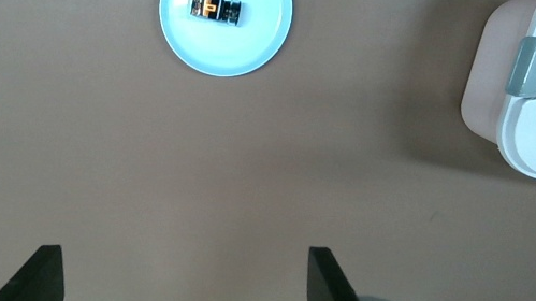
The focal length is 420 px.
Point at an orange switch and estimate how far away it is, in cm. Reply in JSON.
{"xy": [218, 10], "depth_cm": 56.2}
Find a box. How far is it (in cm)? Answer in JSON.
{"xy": [522, 119], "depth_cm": 45.5}
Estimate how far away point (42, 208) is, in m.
0.670
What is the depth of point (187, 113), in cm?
63.0
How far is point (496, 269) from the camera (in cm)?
65.3
